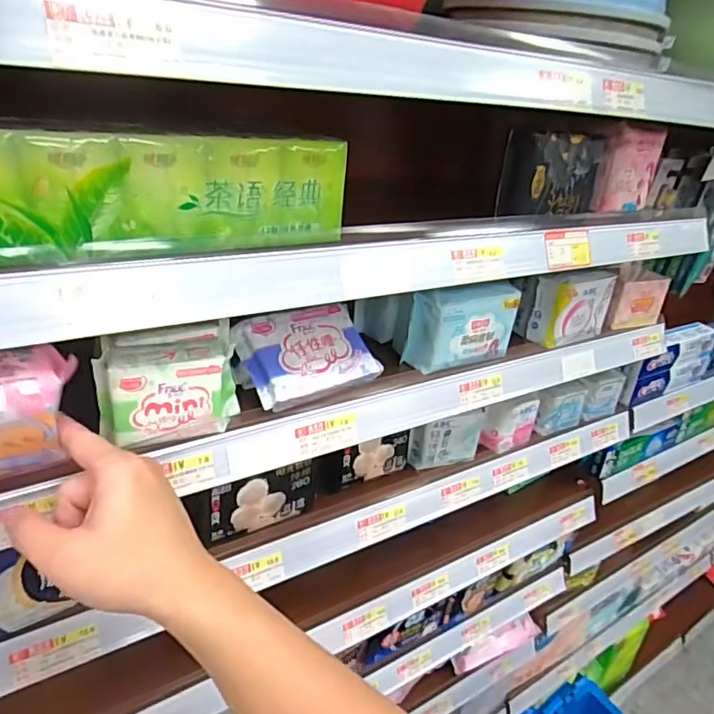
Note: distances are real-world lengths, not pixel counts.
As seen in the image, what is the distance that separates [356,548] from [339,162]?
40.5cm

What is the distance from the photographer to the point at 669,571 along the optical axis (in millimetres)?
1645

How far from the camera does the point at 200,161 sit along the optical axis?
357 millimetres

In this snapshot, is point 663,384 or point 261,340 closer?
point 261,340

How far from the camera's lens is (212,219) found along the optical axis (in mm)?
377

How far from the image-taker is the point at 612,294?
27.96 inches

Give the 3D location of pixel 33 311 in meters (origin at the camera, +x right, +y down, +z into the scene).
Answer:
(-0.206, -0.029, 0.351)

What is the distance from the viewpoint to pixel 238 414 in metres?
0.479

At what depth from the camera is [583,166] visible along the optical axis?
0.570 metres

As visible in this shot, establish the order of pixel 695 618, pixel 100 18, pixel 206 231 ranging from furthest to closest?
pixel 695 618 → pixel 206 231 → pixel 100 18

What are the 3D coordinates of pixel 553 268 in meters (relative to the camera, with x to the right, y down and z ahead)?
(0.202, -0.090, 0.565)

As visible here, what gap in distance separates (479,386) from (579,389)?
26.5 centimetres

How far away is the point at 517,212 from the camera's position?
56.2 centimetres

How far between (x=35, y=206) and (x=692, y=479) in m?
1.442

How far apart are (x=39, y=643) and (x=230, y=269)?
341 millimetres

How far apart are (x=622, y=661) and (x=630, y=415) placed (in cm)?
120.6

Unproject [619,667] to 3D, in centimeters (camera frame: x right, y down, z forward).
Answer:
(80.4, 94.8, 168.5)

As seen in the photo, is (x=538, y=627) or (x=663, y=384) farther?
(x=538, y=627)

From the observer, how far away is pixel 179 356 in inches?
16.23

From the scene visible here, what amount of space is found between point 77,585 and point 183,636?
0.066 metres

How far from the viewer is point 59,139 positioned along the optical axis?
0.310m

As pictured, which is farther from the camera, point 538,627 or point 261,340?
point 538,627

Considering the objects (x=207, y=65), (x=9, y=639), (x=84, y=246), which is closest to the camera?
(x=207, y=65)
